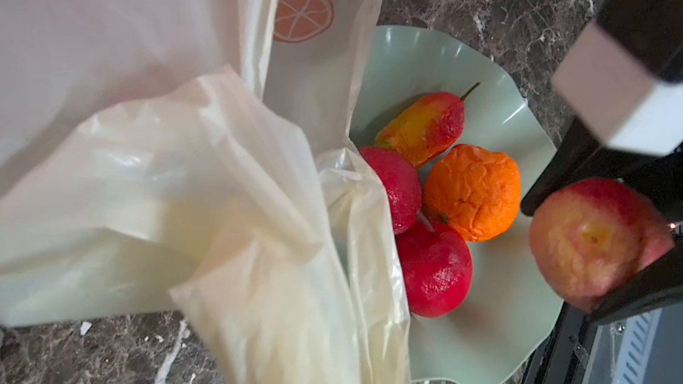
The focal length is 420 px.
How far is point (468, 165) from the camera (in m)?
0.293
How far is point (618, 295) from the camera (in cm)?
16.7
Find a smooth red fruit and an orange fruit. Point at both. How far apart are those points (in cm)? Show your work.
Smooth red fruit: at (435, 254), depth ≈ 26.5 cm
Orange fruit: at (472, 186), depth ≈ 28.7 cm
Offset in the image plane ≈ 5.0 cm
Depth offset = 28.7 - 26.5 = 2.2 cm
Total distance = sqrt(offset in the image plane^2 + depth offset^2) = sqrt(5.0^2 + 2.2^2) = 5.5 cm
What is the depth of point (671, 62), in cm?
9.1
